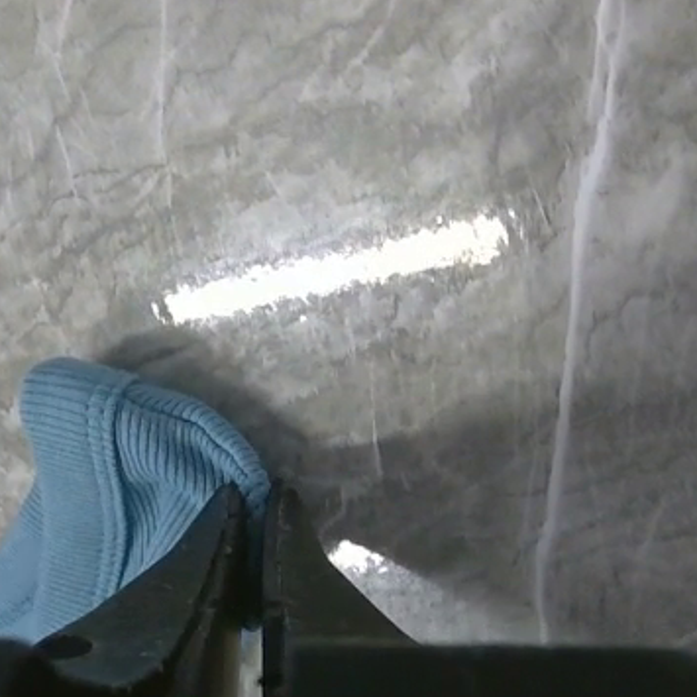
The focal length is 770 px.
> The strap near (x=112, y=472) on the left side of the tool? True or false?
True.
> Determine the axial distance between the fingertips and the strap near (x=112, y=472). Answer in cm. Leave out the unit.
1.1
